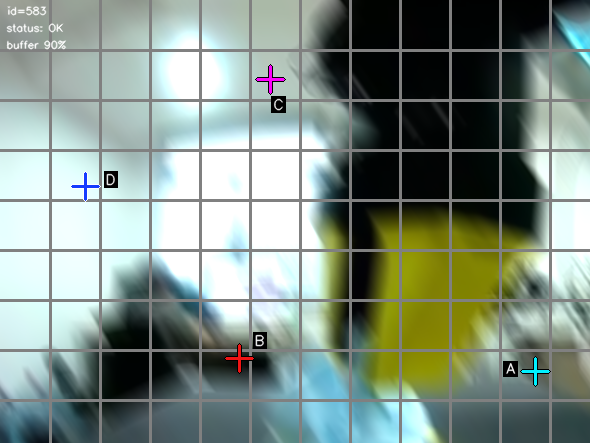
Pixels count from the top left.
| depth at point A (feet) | 4.0 |
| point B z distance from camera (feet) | 7.2 |
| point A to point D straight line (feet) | 10.6 |
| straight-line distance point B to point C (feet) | 6.4 |
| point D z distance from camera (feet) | 8.6 |
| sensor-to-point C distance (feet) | 8.4 |
